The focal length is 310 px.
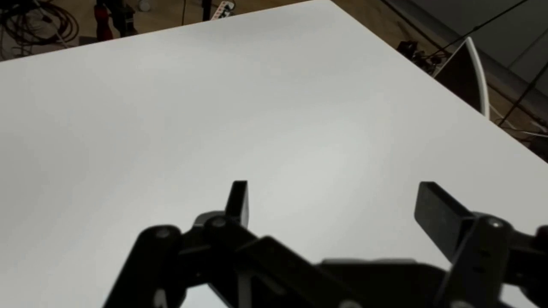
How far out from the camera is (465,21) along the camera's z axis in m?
2.286

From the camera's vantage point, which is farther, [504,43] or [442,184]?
[504,43]

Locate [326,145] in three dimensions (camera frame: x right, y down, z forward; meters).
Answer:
(0.066, -0.013, 0.413)

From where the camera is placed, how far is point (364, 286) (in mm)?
85

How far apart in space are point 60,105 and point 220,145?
173mm

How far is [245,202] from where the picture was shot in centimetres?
13.7

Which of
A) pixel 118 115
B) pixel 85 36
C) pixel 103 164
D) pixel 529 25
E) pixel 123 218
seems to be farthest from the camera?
pixel 529 25

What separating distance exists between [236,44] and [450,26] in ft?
8.095

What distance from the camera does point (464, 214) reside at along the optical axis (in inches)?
4.94

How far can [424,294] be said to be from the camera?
8.4 cm

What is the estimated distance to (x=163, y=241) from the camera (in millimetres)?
103

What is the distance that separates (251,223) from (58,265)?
162 mm

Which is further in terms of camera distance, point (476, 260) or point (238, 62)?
point (238, 62)

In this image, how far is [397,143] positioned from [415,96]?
0.140 m

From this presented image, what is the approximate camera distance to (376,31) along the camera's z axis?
2.291 m

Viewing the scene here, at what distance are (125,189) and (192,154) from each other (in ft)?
0.249

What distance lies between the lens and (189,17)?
1.765m

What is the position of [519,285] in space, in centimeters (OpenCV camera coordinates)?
(9.0, 4.8, 11.6)

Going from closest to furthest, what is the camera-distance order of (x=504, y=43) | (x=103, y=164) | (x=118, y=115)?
1. (x=103, y=164)
2. (x=118, y=115)
3. (x=504, y=43)

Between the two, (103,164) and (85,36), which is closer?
(103,164)

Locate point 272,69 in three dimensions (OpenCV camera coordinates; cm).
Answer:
(-0.5, -13.2, 47.9)

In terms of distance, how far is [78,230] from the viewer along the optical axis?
267 mm

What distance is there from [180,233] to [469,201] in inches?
17.00
